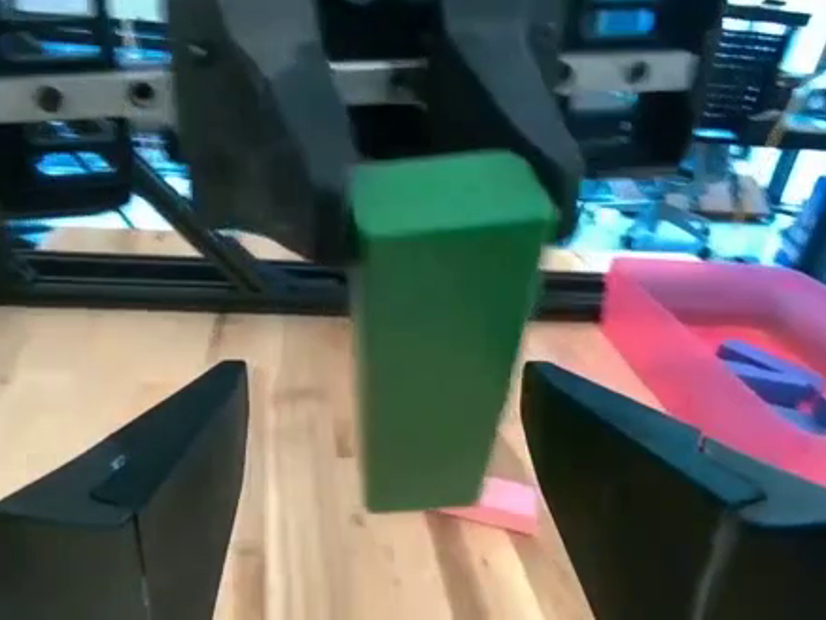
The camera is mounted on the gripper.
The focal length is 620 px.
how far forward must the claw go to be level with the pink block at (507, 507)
17.4 cm along the approach axis.

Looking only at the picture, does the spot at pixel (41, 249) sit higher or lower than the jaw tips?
The spot at pixel (41, 249) is higher in the picture.

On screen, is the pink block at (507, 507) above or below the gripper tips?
In the shot, the pink block at (507, 507) is below the gripper tips.

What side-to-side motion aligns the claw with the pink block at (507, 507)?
From here, 7.9 cm to the right.

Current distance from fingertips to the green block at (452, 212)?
It measures 4.4 cm.

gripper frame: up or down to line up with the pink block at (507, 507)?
Shift down.

